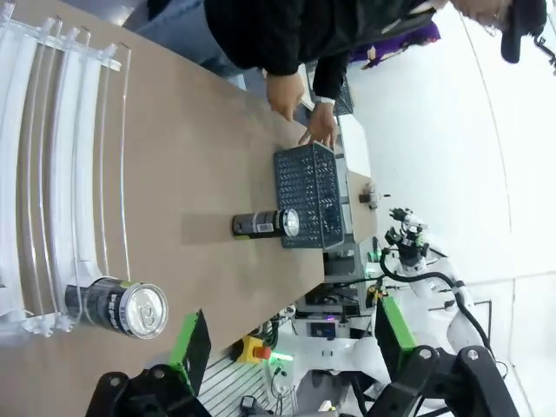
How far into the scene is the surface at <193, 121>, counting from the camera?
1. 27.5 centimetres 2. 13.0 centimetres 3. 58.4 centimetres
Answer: 3
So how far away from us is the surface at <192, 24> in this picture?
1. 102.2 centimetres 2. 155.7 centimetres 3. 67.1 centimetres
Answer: 3
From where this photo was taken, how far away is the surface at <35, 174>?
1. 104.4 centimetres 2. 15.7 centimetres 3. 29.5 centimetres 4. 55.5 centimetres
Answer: 3
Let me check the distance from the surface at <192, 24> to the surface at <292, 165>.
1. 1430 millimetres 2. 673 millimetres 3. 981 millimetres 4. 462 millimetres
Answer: 4
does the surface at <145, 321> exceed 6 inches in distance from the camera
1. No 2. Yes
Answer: 2
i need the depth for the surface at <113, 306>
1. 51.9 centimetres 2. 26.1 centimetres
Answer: 2
